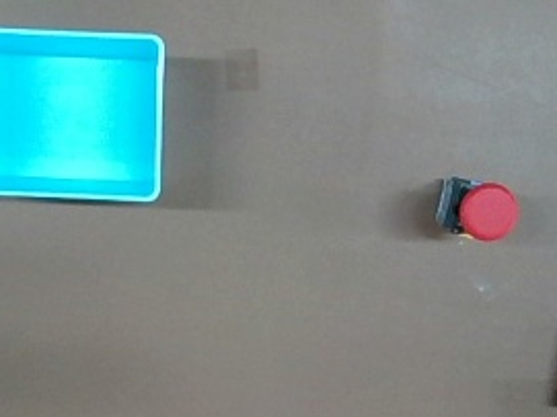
Exceeds 2 inches in width: the red button? -> nope
Depth reading at the red button? Reply in plain English. -> 20.7 inches or so.
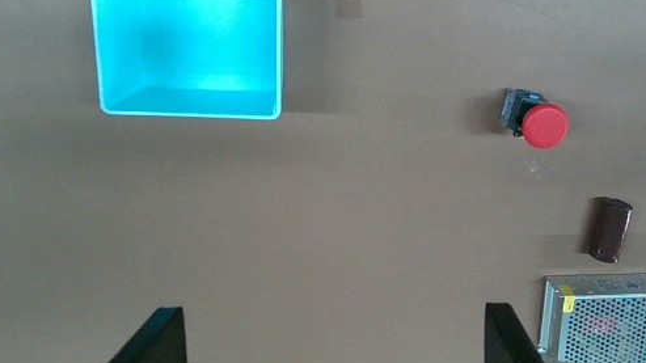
Depth reading at the red button? Reply in plain English. -> 16.4 inches or so.
